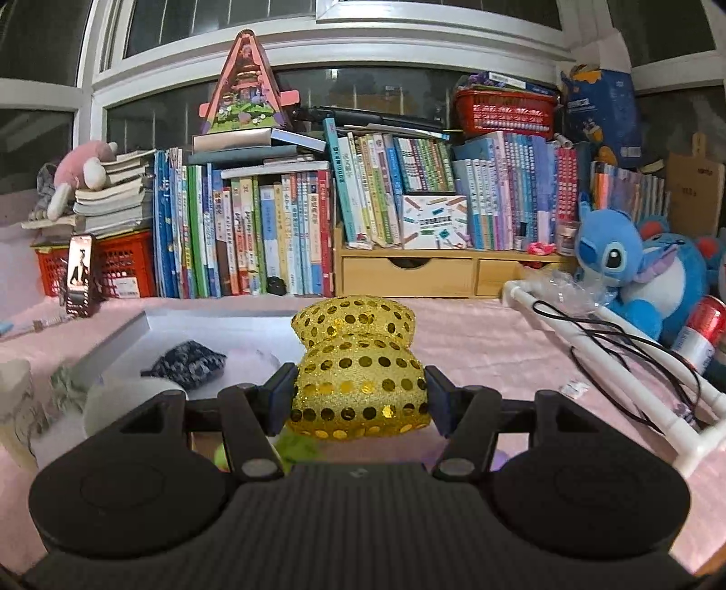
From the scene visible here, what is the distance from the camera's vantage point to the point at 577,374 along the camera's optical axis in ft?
1.106

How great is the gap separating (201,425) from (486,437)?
0.240 ft

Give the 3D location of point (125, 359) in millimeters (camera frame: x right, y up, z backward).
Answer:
(-310, -94, -365)

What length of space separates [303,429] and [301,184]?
0.534 meters

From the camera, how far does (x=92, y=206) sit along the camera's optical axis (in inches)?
20.13

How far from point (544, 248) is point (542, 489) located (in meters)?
0.639

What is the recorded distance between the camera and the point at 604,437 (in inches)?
2.15

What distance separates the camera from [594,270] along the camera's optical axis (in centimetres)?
45.6

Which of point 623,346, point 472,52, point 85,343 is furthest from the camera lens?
point 472,52

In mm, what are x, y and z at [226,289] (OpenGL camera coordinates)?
(-263, -2, -637)

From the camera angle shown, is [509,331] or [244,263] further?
[244,263]

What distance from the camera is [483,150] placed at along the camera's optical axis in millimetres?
568

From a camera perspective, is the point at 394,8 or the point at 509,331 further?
the point at 394,8

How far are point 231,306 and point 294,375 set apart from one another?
1.628 ft

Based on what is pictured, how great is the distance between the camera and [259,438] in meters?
0.066

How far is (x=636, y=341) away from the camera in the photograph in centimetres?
32.0

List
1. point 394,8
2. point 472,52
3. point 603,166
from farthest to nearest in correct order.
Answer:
point 472,52
point 394,8
point 603,166

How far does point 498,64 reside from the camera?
2.058 ft

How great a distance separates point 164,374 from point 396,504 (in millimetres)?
334

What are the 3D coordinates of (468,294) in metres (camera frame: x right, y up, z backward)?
(0.202, -0.011, -0.599)

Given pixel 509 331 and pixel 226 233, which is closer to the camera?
pixel 509 331

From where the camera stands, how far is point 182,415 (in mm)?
73

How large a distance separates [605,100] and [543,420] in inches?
27.88
